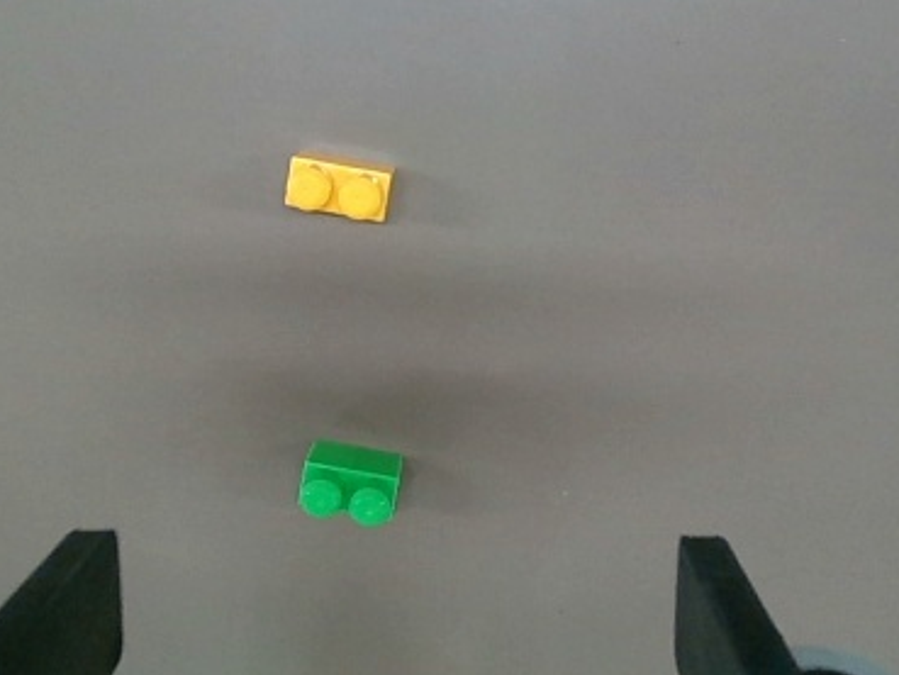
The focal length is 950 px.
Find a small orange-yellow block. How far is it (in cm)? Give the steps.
Position in the image: (322, 186)
Opposite edges: (287, 180), (388, 196)
Span in pixels = sqrt((388 - 287)^2 + (196 - 180)^2) = 102 px
True span ≈ 6.2 cm
Depth = focal length * true span / span in pixels = 950 * 6.2 / 102 = 57.7 cm
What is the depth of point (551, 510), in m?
0.661
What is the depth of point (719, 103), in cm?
61.2
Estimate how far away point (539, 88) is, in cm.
61.0
